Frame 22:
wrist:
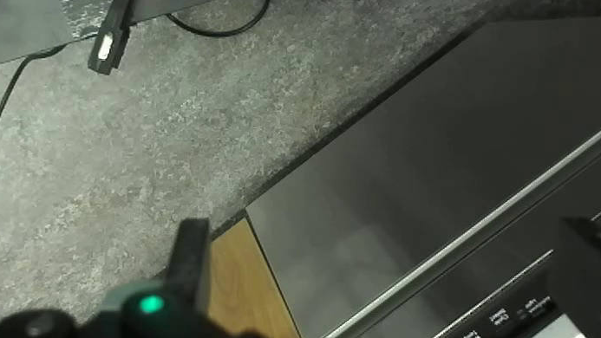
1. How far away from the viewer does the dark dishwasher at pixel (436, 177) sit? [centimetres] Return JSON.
{"estimate_cm": 79.9}
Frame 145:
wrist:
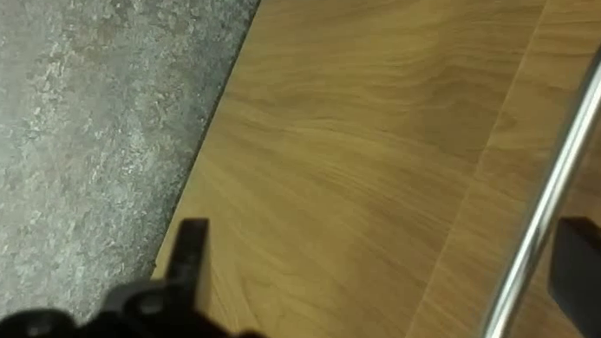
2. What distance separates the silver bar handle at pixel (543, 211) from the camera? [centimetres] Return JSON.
{"estimate_cm": 21.8}
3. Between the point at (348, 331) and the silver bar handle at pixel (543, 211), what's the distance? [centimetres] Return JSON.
{"estimate_cm": 15.9}
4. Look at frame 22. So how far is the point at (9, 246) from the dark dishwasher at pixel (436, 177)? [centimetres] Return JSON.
{"estimate_cm": 86.8}
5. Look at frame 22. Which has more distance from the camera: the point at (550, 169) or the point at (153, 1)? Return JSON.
{"estimate": "point at (550, 169)"}
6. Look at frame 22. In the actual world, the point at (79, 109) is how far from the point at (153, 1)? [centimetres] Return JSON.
{"estimate_cm": 77.1}
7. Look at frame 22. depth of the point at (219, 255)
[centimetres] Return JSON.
{"estimate_cm": 112.2}
